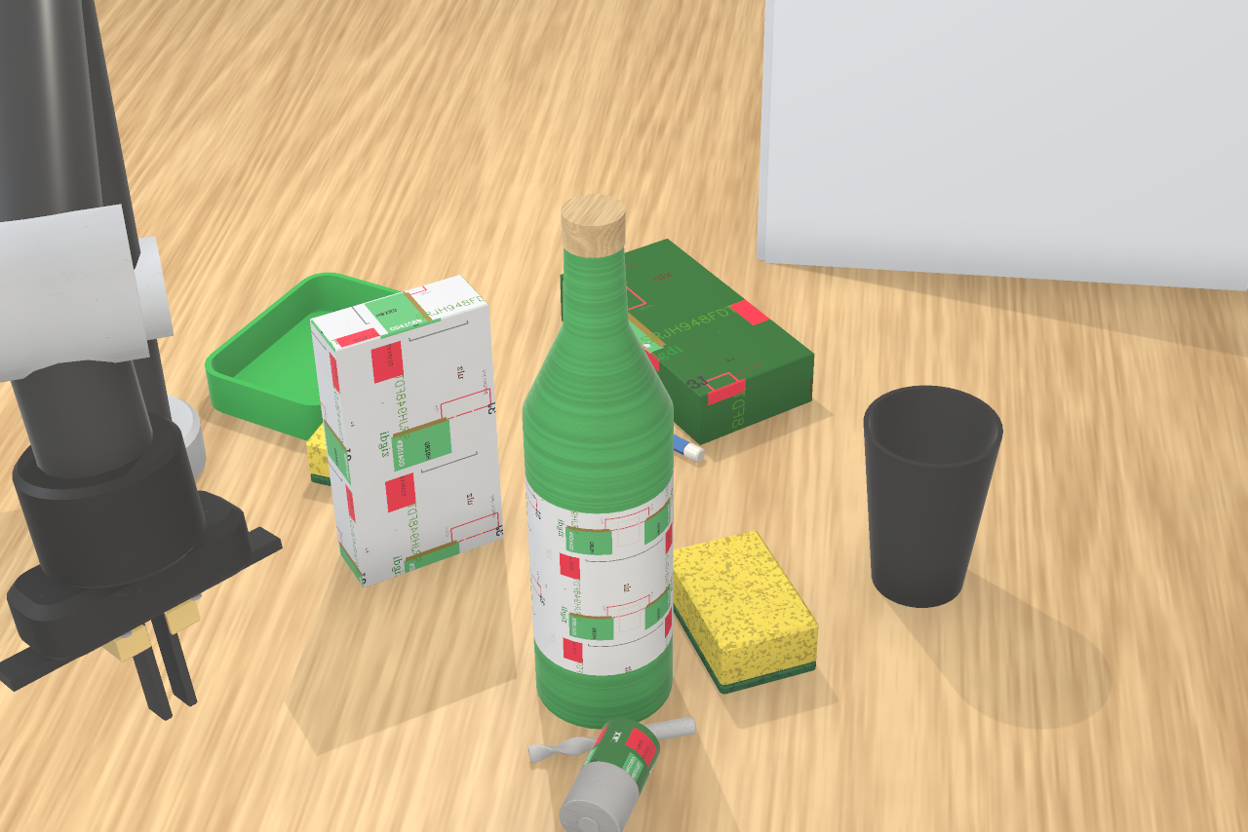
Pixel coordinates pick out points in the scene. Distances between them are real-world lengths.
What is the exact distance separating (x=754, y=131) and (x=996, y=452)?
0.60 metres

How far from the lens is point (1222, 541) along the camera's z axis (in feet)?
3.82

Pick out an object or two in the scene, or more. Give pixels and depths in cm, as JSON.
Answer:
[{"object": "sponge", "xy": [742, 613], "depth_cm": 106.4}, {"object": "box", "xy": [711, 345], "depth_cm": 127.0}]

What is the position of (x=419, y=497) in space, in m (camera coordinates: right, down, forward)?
(-0.119, 0.047, 1.122)

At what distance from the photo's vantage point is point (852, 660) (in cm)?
108.4

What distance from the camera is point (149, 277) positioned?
1133 mm

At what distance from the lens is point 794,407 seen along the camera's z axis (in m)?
1.28

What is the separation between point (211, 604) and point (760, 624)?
1.064ft

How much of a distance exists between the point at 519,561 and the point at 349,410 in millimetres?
157

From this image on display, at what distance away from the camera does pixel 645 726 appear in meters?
1.03

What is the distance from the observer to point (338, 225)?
1.48m

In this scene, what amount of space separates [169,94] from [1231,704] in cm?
104.2

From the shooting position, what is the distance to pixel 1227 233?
1365 millimetres

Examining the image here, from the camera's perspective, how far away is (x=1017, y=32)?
1297 mm

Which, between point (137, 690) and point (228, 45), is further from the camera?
point (228, 45)

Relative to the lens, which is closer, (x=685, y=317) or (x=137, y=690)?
(x=137, y=690)

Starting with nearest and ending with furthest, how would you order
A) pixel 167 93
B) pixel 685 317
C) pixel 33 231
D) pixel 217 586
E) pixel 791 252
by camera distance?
pixel 33 231 < pixel 217 586 < pixel 685 317 < pixel 791 252 < pixel 167 93

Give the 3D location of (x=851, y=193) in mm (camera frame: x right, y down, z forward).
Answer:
(164, -160, 1385)
